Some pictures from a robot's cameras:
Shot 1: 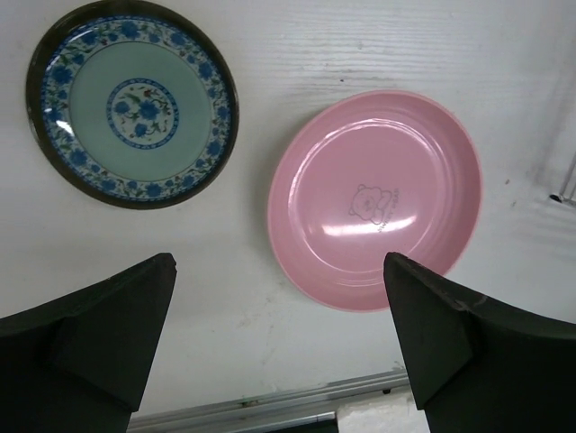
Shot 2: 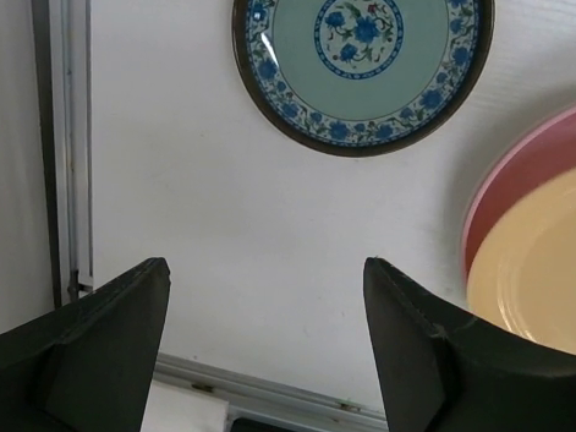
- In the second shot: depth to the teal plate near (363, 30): 28.9 centimeters
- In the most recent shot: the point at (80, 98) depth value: 35.4 centimeters
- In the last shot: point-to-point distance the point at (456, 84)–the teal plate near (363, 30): 6.4 centimeters
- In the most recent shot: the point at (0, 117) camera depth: 38.1 centimeters
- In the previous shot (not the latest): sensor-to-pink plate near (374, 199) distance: 33.1 centimeters
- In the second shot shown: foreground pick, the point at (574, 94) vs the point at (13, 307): the point at (574, 94)
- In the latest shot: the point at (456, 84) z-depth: 28.3 centimeters
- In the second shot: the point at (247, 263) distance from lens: 37.5 centimeters
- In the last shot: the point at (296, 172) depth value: 33.8 centimeters
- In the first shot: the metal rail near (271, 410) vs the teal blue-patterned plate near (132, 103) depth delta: 11.0 centimeters
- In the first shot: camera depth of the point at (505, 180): 36.0 centimeters
